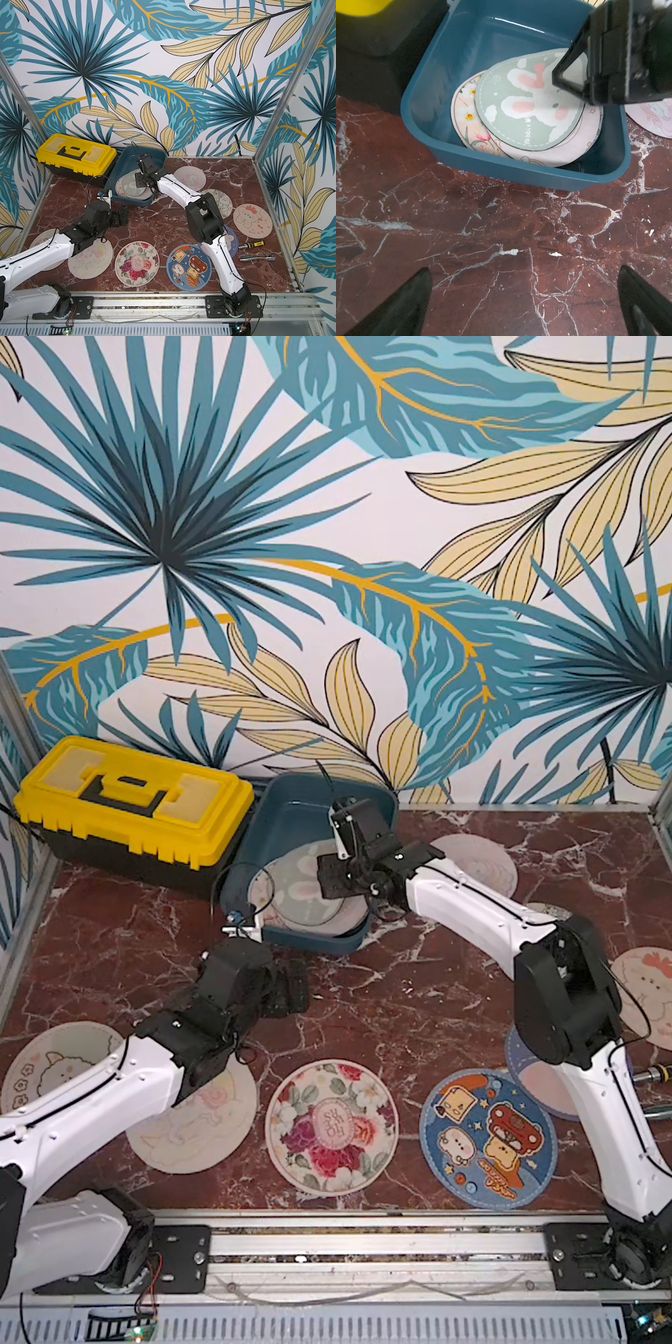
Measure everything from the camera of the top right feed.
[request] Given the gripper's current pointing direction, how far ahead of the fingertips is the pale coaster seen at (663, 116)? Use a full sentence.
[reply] For the fingertips to be even with the pale coaster seen at (663, 116), the arm must advance 30.9 centimeters.
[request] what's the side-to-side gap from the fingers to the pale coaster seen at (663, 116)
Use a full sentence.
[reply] The left/right displacement of the pale coaster seen at (663, 116) relative to the tool tip is 27.4 centimeters right.
